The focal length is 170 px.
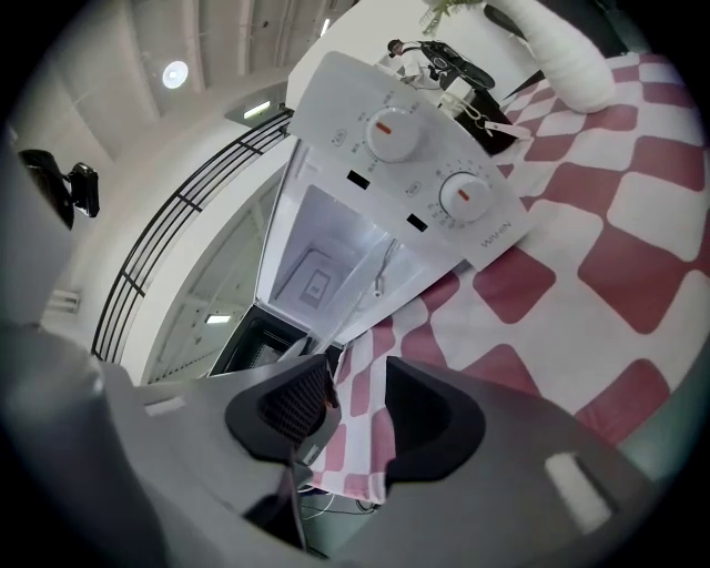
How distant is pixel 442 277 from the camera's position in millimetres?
241

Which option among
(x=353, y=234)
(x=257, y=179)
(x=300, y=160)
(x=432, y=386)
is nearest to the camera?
(x=432, y=386)

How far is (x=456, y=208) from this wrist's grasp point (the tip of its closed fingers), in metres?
0.141

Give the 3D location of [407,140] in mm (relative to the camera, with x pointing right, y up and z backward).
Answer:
(35, 96, -90)

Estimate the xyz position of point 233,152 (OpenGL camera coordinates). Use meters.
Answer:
(-1.887, 2.025, -1.858)

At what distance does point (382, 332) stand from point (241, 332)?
11.08 inches

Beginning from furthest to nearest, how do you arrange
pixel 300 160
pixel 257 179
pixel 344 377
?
pixel 257 179 > pixel 344 377 > pixel 300 160

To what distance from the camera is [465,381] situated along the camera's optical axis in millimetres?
61

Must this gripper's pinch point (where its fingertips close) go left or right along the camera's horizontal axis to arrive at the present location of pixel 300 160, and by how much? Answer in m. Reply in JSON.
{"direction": "left", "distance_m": 0.051}

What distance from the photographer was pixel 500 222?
123mm

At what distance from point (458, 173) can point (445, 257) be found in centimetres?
10.7

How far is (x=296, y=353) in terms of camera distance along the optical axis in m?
0.195

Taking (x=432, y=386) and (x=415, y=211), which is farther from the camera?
(x=415, y=211)

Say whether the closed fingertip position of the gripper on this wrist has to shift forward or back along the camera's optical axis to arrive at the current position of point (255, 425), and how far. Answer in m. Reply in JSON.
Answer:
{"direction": "back", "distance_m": 0.070}

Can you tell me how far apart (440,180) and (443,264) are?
11.4 cm

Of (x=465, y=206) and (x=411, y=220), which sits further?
(x=411, y=220)

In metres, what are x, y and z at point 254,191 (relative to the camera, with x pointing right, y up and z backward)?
(-1.441, 1.314, -2.017)

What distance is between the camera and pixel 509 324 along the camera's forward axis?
11.9 centimetres

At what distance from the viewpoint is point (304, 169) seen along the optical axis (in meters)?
0.154

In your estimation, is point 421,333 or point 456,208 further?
point 421,333

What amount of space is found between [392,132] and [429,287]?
0.221 meters

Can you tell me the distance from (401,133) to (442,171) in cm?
4.6

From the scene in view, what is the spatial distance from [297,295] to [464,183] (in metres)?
0.408

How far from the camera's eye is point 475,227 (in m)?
0.134

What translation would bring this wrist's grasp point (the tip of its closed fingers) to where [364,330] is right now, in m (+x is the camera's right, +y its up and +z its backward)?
(0.026, -0.046, -0.239)

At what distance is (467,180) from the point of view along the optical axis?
100mm

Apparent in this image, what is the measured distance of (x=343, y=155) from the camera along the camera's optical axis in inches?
4.57
